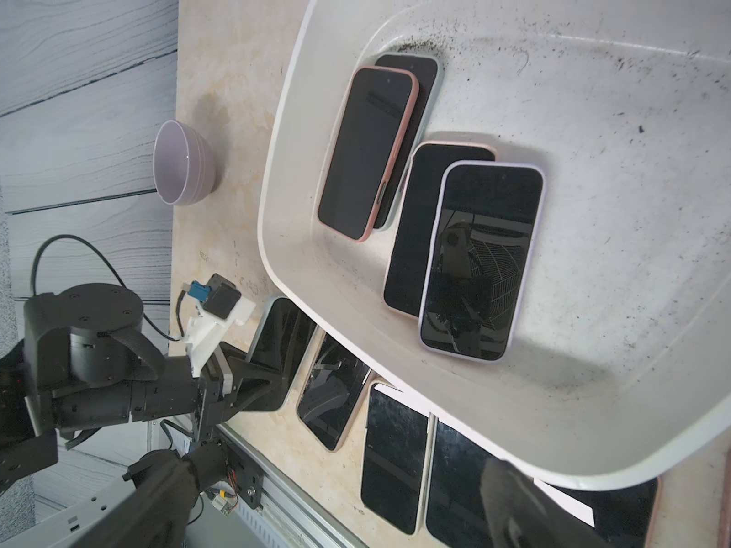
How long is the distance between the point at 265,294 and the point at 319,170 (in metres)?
0.196

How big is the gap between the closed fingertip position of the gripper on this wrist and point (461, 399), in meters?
0.175

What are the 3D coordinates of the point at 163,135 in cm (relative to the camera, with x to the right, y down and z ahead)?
(-32.0, -20.3, 46.6)

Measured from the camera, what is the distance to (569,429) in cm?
21.9

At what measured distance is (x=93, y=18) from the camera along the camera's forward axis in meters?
0.509

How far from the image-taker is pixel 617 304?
230 mm

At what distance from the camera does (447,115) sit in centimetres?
28.7

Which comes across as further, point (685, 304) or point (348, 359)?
point (348, 359)

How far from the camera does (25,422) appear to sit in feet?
0.635

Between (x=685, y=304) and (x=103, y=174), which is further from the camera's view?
(x=103, y=174)

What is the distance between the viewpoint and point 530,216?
9.89 inches

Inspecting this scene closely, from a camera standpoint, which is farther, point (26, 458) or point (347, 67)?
point (347, 67)

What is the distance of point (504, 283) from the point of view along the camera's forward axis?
0.263 metres

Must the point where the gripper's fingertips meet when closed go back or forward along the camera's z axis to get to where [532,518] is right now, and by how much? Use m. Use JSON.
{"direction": "back", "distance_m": 0.022}

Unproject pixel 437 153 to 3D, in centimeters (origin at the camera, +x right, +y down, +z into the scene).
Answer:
(6.3, -10.0, 28.8)

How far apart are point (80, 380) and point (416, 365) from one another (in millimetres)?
262

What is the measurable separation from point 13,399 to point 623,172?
17.51 inches

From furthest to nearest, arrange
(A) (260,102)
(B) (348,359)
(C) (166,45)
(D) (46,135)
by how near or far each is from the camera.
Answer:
(C) (166,45), (D) (46,135), (A) (260,102), (B) (348,359)

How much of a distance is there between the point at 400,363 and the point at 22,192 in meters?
0.686

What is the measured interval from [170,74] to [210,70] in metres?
0.185

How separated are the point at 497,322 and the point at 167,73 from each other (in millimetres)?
720

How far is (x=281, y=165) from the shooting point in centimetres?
31.7

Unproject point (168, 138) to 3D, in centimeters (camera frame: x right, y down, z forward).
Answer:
(-31.0, -19.8, 46.3)

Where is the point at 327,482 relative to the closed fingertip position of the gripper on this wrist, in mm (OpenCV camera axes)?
(-44, 209, 310)

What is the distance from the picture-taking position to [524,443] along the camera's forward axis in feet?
0.692

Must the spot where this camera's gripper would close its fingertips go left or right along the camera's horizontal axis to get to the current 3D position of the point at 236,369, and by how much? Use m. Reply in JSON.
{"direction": "left", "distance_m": 0.132}

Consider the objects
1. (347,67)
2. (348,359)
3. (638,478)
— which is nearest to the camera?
(638,478)
